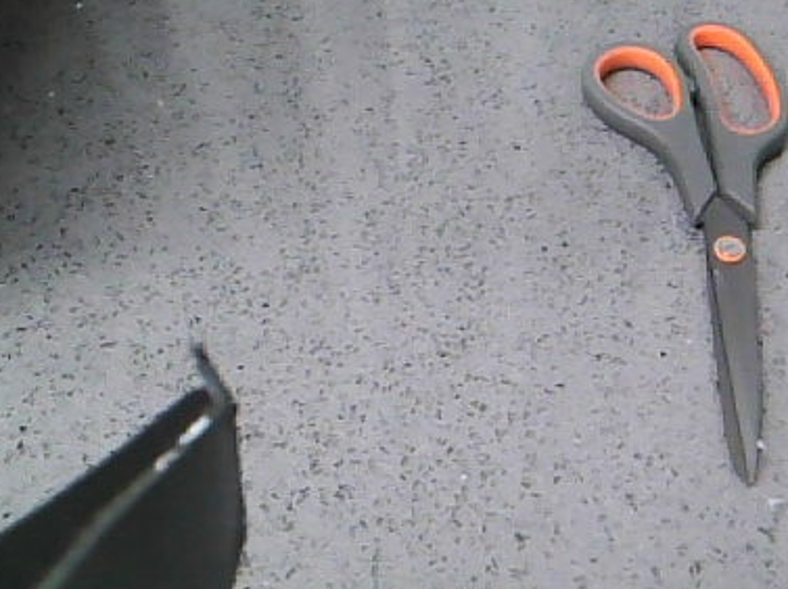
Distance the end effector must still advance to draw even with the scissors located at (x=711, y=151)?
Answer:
Approx. 0.259 metres.
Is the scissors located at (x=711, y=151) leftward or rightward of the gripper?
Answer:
Right.
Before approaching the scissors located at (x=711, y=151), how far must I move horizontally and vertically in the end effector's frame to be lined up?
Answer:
Right 0.065 metres, then down 0.052 metres.
